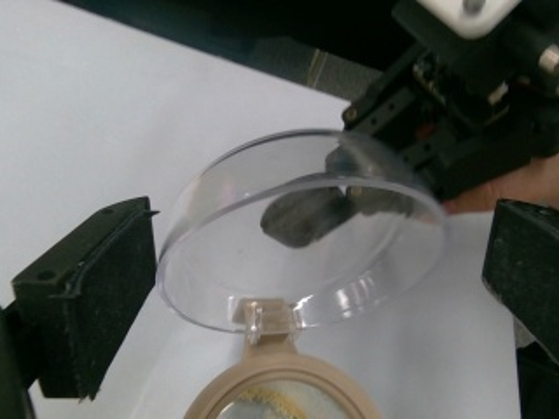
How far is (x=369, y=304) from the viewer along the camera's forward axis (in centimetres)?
12.9

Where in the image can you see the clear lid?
[296,254]

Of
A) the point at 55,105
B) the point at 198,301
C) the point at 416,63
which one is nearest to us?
the point at 198,301

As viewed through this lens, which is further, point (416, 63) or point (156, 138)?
point (156, 138)

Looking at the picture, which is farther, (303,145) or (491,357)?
(491,357)

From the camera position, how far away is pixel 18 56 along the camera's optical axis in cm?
31.4

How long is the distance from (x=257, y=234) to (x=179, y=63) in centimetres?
28.0

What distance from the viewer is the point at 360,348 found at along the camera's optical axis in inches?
9.66

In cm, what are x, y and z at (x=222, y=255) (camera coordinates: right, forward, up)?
(-1.8, 12.1, -1.5)

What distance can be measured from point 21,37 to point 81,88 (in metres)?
0.078

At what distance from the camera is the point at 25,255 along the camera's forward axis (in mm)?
235

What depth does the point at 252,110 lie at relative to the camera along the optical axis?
33.6cm

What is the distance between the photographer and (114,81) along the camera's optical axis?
322mm

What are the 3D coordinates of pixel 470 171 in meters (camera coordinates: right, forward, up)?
(0.074, 0.146, 0.015)

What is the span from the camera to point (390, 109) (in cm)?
17.8

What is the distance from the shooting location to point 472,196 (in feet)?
0.554

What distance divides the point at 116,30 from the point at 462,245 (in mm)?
362

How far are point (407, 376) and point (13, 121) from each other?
0.333 m
